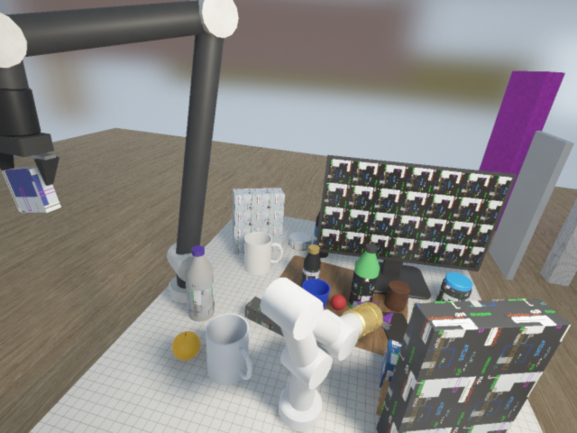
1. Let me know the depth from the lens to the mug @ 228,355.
~24.9 in.
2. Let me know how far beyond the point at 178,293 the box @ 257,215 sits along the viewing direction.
~8.3 in.
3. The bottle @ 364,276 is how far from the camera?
~33.1 in.
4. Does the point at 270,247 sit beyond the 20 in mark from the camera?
Yes.
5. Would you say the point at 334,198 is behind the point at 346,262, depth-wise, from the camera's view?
No.
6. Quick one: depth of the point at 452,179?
~34.7 in.
